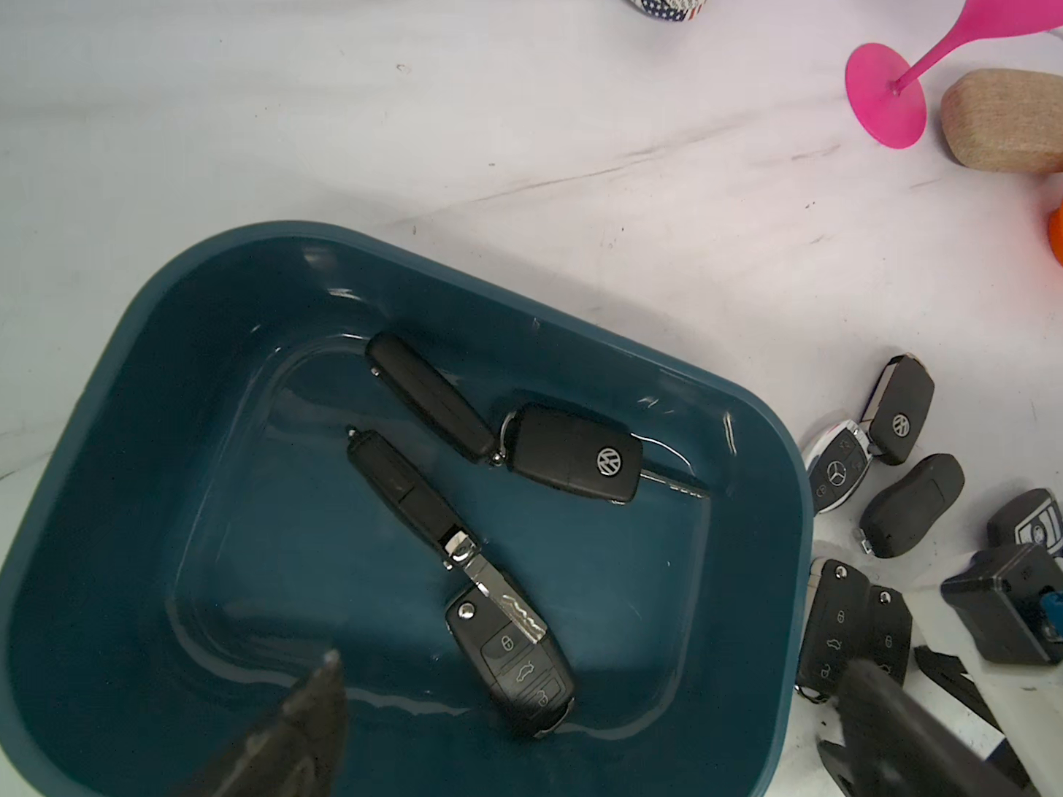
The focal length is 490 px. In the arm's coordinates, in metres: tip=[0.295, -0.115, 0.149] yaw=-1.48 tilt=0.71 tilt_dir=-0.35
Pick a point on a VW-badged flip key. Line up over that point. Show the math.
VW-badged flip key: pixel (574, 456)
Where the gripper would land: (484, 584)
Gap right in the picture: about 0.038 m
Gap up in the picture: about 0.049 m
Picture right, in the arm's axes = (cos(yaw), sin(yaw)) = (cos(-1.48), sin(-1.48)) = (0.091, -0.996)
Picture up, in the arm's axes = (-sin(yaw), cos(yaw)) = (0.996, 0.091)
Move = gap right * picture right + gap up * picture up = 0.038 * (0.091, -0.996) + 0.049 * (0.996, 0.091) = (0.052, -0.033) m
New position = tip + move = (0.295, -0.115) + (0.052, -0.033) = (0.347, -0.148) m
Length of the move = sqrt(0.052^2 + (-0.033)^2) = 0.062 m
Lined up to begin with (within 0.02 m)? 0.062 >= 0.02, so no
